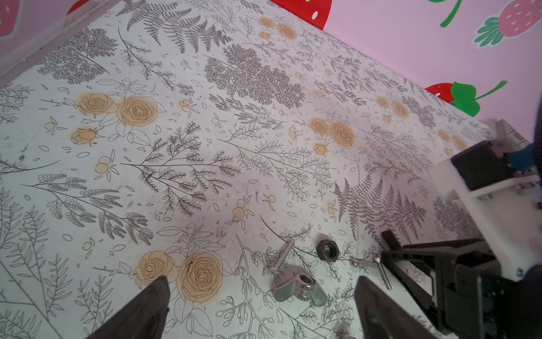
[request] position of the black nut wrt camera, x right, y down, z forward, units mm?
[reply] [71, 81, 213]
[request] What is the camera-relative position of the silver screw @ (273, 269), in mm, with the axes x right, y down, z forward?
[reply] [9, 87, 189]
